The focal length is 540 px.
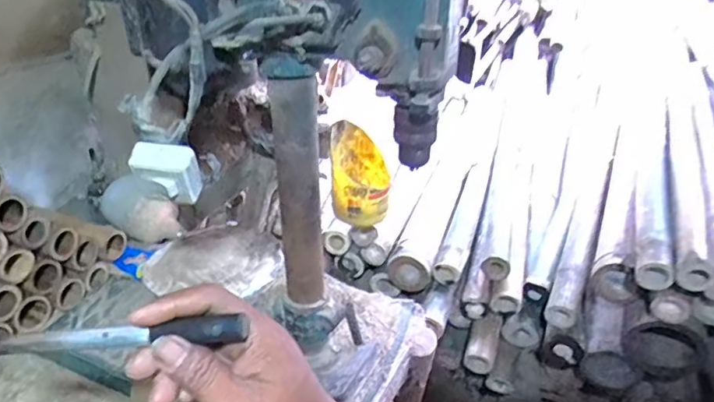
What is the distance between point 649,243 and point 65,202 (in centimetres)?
97.0

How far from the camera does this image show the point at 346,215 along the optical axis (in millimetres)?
844

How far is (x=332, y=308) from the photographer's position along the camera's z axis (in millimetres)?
650

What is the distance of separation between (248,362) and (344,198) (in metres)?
0.542

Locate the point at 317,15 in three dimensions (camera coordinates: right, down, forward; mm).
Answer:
(-33, -149, 443)

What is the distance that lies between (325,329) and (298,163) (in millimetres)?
215

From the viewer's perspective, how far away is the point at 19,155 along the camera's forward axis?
2.890 feet

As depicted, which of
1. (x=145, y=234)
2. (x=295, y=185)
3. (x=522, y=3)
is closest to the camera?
(x=295, y=185)

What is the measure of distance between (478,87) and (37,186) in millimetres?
1576

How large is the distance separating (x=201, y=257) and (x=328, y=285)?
22.2cm

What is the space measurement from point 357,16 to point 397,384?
48.9 cm

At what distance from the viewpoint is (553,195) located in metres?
1.258

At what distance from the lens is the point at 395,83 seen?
0.467 m

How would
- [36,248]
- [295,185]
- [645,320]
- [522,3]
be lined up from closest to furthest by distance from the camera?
[295,185] < [36,248] < [645,320] < [522,3]

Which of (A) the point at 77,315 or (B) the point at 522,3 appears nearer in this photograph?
(A) the point at 77,315

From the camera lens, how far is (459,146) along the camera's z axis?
135.9 cm

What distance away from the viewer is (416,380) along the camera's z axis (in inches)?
31.21

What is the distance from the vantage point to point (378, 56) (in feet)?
1.462

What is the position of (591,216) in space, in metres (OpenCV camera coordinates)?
(0.444, 0.031, 1.054)

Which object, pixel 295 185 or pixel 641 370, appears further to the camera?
pixel 641 370

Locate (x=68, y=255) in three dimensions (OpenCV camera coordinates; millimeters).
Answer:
(-437, 83, 790)

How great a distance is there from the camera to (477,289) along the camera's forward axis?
0.946 m

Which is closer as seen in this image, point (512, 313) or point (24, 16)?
point (24, 16)
